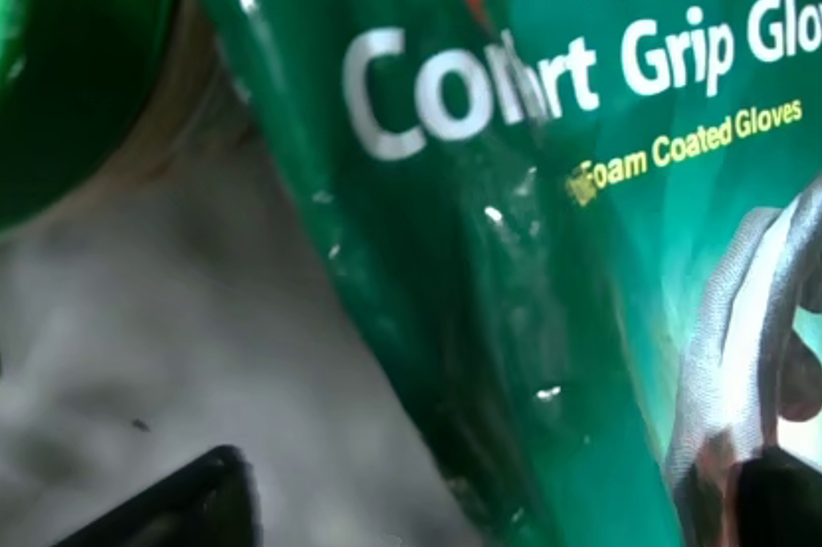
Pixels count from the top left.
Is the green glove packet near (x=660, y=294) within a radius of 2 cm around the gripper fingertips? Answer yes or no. No.
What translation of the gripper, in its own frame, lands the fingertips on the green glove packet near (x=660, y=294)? Right: 2.3 cm; up: 2.7 cm; forward: 0.8 cm.
